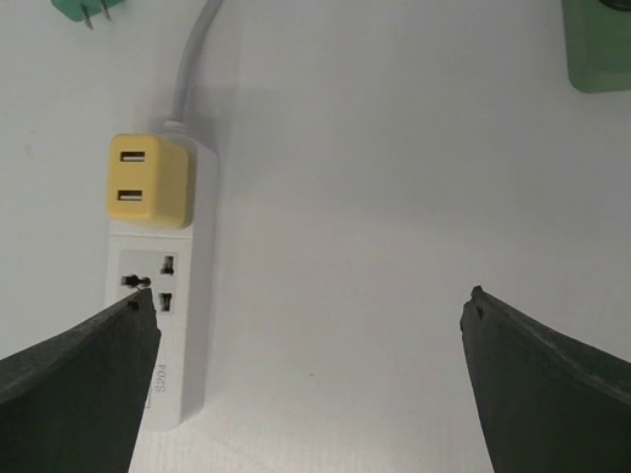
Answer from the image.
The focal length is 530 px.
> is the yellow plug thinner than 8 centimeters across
yes
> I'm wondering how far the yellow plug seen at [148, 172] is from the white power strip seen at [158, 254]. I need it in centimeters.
The distance is about 5.9 centimeters.
